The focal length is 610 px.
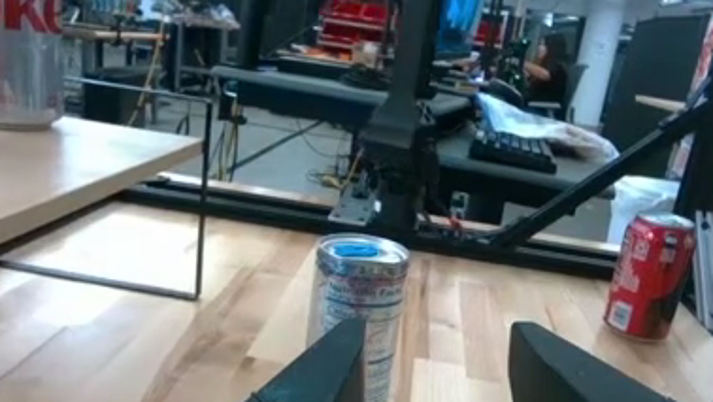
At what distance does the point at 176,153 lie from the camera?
47.0 cm

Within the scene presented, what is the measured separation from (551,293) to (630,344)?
0.120 metres

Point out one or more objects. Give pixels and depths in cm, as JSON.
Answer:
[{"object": "blue Red Bull can", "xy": [363, 289], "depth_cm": 31.2}]

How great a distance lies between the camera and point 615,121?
430.0 cm

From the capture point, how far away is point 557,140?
1.154 meters

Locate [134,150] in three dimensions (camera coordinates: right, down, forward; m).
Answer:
(-0.161, -0.037, 0.455)

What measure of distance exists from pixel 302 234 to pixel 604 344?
1.248 feet

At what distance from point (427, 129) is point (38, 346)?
482 millimetres

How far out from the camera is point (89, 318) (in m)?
0.501

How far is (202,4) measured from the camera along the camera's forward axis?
403.1cm

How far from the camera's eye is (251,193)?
852 mm

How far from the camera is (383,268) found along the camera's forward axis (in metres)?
0.310

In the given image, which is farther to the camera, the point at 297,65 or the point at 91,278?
the point at 297,65

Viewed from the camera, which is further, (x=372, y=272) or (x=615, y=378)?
(x=372, y=272)

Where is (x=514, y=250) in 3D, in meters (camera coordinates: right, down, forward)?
(0.202, 0.063, 0.772)

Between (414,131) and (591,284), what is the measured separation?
287 mm

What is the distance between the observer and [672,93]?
386.6 centimetres

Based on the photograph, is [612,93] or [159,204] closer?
[159,204]
